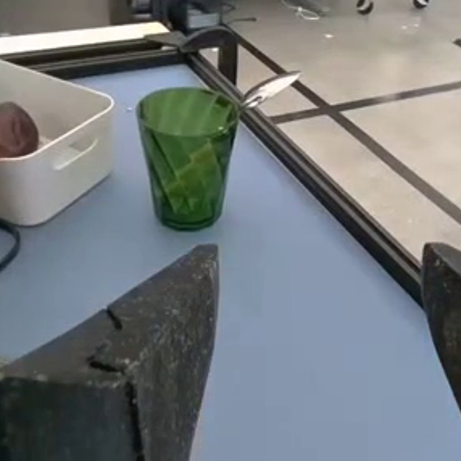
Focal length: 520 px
**Question:** Exceeds 20 centimetres in width: the green cup located at (186, 115)?
**Answer:** No

**Question:** The length of the green cup located at (186, 115) is what? Tell me briefly.
**Answer:** 13.1 centimetres.

**Question:** camera to the white container located at (28, 186) distance pls
Tell me briefly.
**Answer:** Close to 43.8 centimetres.

**Question:** Please estimate how far the white container located at (28, 186) lies from the green cup located at (186, 115). Tell me briefly.
**Answer:** 15.0 centimetres

**Question:** distance camera the green cup located at (186, 115)
Answer in a sentence.
**Answer:** The camera is 48.2 centimetres from the green cup located at (186, 115).

